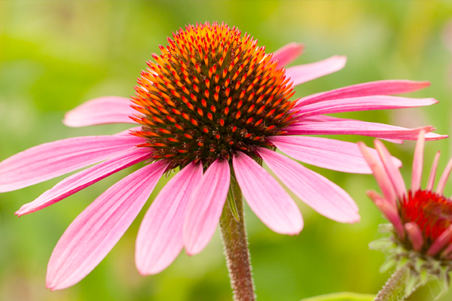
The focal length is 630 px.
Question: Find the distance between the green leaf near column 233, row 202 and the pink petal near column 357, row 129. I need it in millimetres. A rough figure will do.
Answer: 30 millimetres

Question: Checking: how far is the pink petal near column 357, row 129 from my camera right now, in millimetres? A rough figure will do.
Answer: 130 millimetres

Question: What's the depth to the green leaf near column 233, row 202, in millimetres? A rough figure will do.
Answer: 126 millimetres

